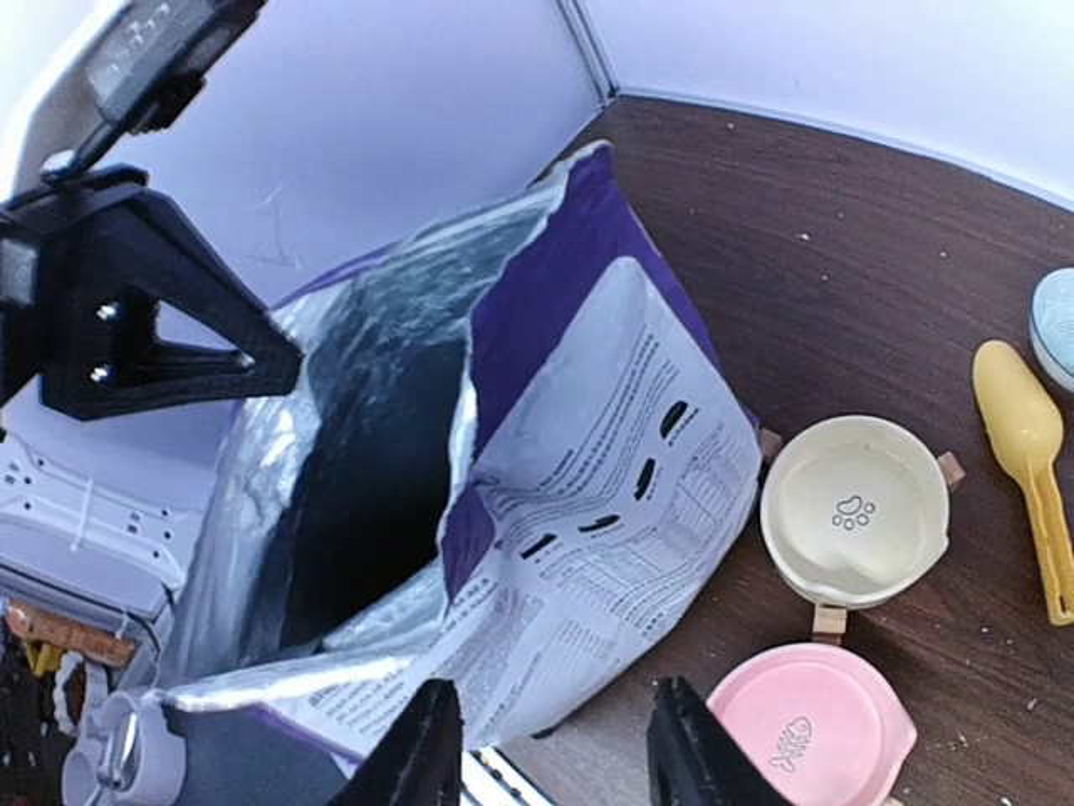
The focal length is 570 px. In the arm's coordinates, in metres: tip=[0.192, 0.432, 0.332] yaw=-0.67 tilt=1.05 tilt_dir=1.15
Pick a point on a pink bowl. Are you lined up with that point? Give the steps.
Pink bowl: pixel (808, 709)
Spot straight below the gripper: (739, 714)
Offset right in the picture ≈ 0.047 m
Offset up in the picture ≈ -0.004 m
Picture right, in the arm's axes = (cos(yaw), sin(yaw)) = (cos(-0.67), sin(-0.67)) = (0.784, -0.621)
Picture up, in the arm's axes = (-sin(yaw), cos(yaw)) = (0.621, 0.784)
Move = offset right × picture right + offset up × picture up = 0.047 × (0.784, -0.621) + (-0.004) × (0.621, 0.784) = (0.034, -0.032) m
Target = tip + move = (0.192, 0.432) + (0.034, -0.032) = (0.226, 0.400) m
Distance to move = √(0.034² + (-0.032)²) = 0.047 m
Lined up (within 0.02 m)? 0.047 ≥ 0.02, so no
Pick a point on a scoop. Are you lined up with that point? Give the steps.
Scoop: pixel (1024, 420)
Spot straight below the gripper: (739, 714)
Offset right in the picture ≈ 0.245 m
Offset up in the picture ≈ 0.148 m
Picture right, in the arm's axes = (cos(yaw), sin(yaw)) = (cos(-0.67), sin(-0.67)) = (0.784, -0.621)
Picture up, in the arm's axes = (-sin(yaw), cos(yaw)) = (0.621, 0.784)
Move = offset right × picture right + offset up × picture up = 0.245 × (0.784, -0.621) + 0.148 × (0.621, 0.784) = (0.284, -0.036) m
Target = tip + move = (0.192, 0.432) + (0.284, -0.036) = (0.476, 0.396) m
Distance to move = √(0.284² + (-0.036)²) = 0.286 m
Lined up (within 0.02 m)? 0.286 ≥ 0.02, so no
